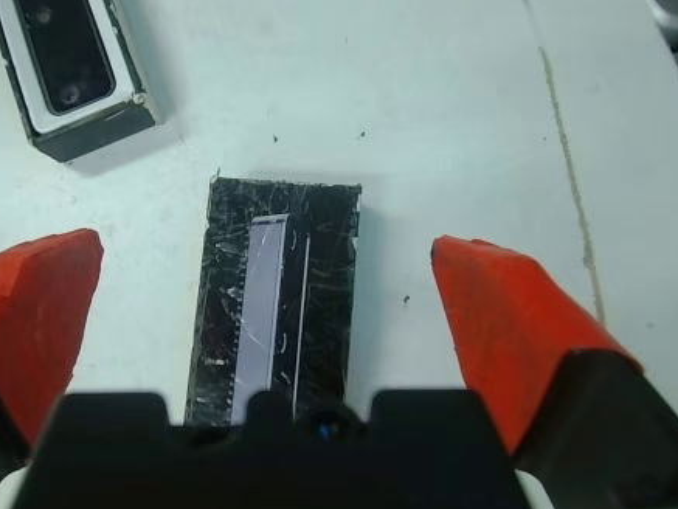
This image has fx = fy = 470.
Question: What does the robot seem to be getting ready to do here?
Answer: It seems to be lining up its open gripper to pick up the scuffed black box.

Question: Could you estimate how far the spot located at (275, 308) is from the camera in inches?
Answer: 6.3

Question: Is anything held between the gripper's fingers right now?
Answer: No, nothing is held yet

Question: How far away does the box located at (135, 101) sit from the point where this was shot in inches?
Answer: 7.0

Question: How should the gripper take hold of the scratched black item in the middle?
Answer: Center the fingers on either side of it and close them gently so the worn box isn't crushed.

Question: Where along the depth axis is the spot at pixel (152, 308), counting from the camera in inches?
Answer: 7.3

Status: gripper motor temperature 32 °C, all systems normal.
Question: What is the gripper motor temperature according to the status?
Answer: 32 °C

